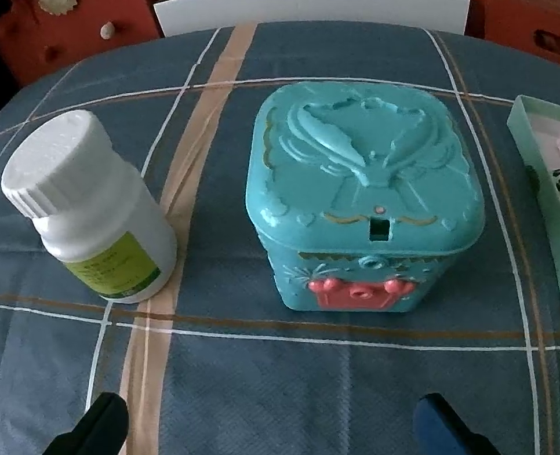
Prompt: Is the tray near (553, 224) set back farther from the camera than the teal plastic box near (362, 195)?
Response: yes

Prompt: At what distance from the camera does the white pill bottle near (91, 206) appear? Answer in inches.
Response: Looks like 5.1 in.

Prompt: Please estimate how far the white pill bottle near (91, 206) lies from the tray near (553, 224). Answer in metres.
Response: Looks like 0.242 m.

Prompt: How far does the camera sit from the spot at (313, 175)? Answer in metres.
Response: It's 0.111 m away.

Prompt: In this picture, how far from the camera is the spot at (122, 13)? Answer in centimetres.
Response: That's 40.4 cm.

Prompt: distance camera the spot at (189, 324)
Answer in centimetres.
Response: 17.5 cm, roughly.

